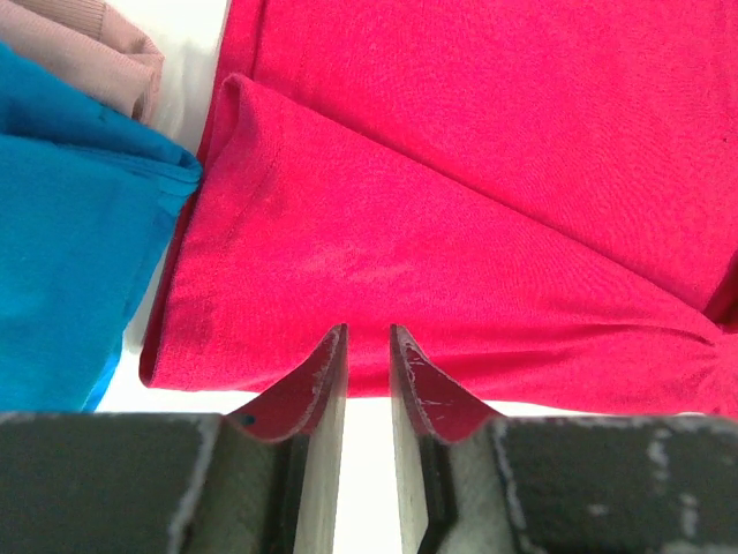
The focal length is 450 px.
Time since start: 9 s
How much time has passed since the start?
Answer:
9 seconds
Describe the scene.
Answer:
A large red cloth lies partly folded over on a white surface. A folded blue cloth and a pinkish-beige one sit to its left. Two dark gripper fingers reach in from the bottom of the picture.
Looking at this photo, what's the depth of point (x=396, y=247) (inches)?
Answer:
7.8 in
How far is the pinkish-beige cloth @ (x=98, y=52) from the blue shirt @ (x=69, y=231) (inches)?
Answer:
1.9 in
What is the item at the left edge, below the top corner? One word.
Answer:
Cloth
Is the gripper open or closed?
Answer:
The gripper is slightly open, with a gap between its fingertips.
Estimate the camera's range to the blue shirt @ (x=69, y=231). In inches, please.
Answer:
4.5 in
